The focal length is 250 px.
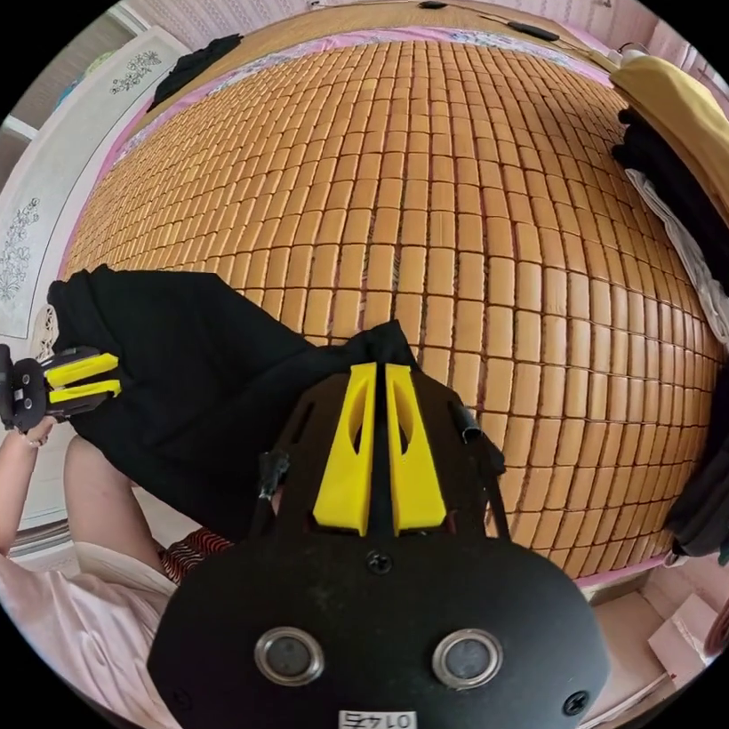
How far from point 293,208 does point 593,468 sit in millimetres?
392

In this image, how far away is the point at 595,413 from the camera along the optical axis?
15.4 cm

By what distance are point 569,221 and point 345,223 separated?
223mm

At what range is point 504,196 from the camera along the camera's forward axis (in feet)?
0.607

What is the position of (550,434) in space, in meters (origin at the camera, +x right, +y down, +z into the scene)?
(0.152, 0.057, 0.163)

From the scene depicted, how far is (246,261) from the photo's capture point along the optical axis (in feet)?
0.784

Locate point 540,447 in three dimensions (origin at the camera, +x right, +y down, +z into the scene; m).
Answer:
(0.144, 0.068, 0.165)

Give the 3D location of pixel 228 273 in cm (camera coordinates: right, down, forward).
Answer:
(-15.2, -10.0, 24.5)

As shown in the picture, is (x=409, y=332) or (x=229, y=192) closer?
(x=409, y=332)

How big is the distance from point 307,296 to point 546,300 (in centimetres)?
20.9

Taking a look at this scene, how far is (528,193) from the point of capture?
7.11 inches

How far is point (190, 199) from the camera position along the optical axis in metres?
0.290

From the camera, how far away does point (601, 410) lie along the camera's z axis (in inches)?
6.02

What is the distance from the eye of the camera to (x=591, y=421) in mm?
155

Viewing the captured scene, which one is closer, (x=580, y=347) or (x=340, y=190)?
(x=580, y=347)

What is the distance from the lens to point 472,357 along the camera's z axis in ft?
0.597

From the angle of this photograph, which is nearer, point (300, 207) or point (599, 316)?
point (599, 316)

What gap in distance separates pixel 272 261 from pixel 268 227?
0.161 feet

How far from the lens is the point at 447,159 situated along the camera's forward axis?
7.88 inches

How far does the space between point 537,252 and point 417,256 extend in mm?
109

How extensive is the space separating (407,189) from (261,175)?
19.6 cm
